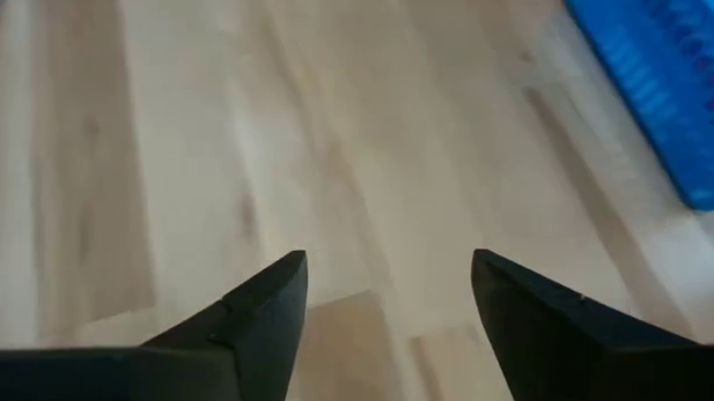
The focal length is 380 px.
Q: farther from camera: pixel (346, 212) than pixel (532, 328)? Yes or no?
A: Yes
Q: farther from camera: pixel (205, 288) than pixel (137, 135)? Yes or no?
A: No
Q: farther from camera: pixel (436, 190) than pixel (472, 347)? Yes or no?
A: Yes
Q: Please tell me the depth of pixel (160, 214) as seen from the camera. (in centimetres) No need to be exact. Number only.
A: 16
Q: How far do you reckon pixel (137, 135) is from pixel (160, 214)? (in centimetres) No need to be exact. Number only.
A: 4
